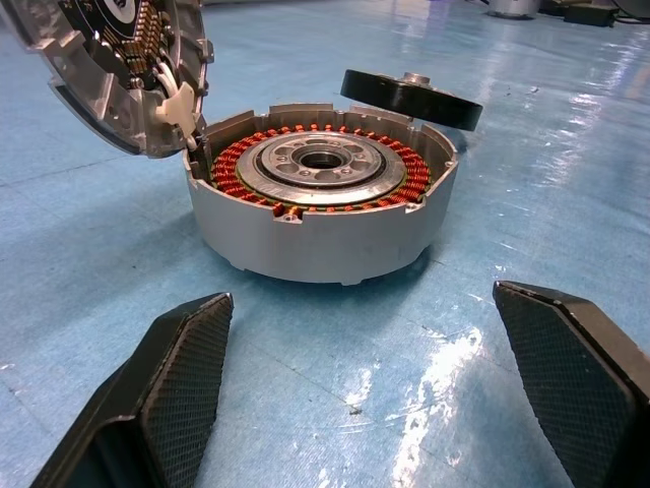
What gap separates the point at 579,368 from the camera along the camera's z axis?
0.228 feet

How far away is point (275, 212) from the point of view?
0.119 m

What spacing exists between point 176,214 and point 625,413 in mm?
155

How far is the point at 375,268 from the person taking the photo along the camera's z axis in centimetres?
11.9

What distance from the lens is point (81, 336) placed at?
0.112 metres

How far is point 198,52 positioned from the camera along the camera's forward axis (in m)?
0.152

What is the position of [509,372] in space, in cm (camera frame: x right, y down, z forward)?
(5.2, 3.6, 11.2)

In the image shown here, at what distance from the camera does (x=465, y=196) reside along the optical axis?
0.192 meters

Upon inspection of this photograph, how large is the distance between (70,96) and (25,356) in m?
0.070

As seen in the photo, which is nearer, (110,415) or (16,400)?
(110,415)

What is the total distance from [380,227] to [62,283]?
0.340 feet

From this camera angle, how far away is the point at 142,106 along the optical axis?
4.55 inches

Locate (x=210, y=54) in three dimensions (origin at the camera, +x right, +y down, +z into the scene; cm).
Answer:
(-4.5, -7.5, 15.6)

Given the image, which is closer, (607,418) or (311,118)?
(607,418)

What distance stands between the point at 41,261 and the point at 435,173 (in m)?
0.144

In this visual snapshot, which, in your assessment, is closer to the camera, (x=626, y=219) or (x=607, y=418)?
(x=607, y=418)

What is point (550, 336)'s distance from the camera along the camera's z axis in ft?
0.258

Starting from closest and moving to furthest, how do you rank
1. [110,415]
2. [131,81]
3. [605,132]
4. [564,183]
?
[110,415] < [131,81] < [564,183] < [605,132]

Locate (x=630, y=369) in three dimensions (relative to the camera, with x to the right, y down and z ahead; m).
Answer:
(0.047, 0.019, 0.062)

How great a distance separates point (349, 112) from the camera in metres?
0.178

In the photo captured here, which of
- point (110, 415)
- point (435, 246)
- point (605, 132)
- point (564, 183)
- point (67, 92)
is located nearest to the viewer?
point (110, 415)

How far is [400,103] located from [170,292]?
0.147 meters
